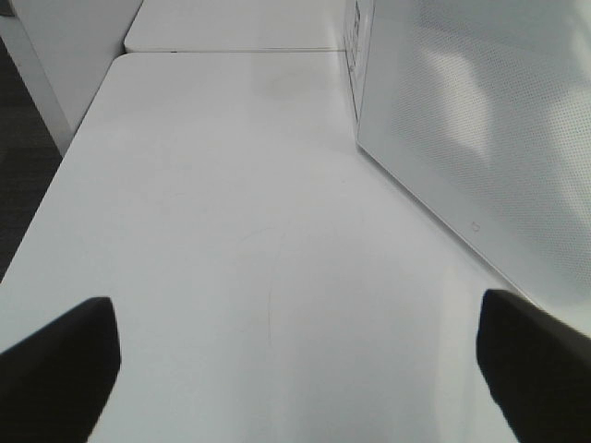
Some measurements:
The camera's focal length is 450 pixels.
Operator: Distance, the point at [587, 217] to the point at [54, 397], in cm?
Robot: Roughly 33.1 centimeters in a straight line.
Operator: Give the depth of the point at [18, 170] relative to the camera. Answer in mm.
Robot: Maybe 1606 millimeters.
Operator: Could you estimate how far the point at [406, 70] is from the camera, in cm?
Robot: Around 42.2 centimeters.
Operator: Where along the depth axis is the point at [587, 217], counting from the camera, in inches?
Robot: Maybe 12.2 inches.
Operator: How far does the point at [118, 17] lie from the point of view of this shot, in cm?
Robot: The depth is 69.5 centimeters.
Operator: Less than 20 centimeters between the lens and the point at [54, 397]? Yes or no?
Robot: yes
